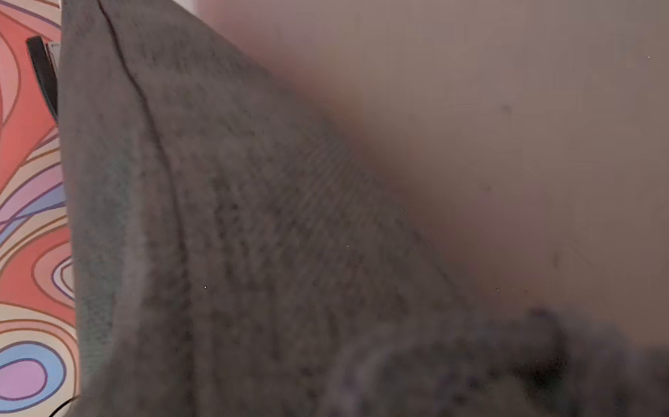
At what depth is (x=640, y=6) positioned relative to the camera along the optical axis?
8.4cm

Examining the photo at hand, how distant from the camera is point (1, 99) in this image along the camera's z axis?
526 millimetres

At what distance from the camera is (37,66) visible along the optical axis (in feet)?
1.421

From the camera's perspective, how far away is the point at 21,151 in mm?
547

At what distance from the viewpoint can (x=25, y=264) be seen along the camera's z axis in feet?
1.864

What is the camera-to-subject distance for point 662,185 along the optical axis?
87 mm
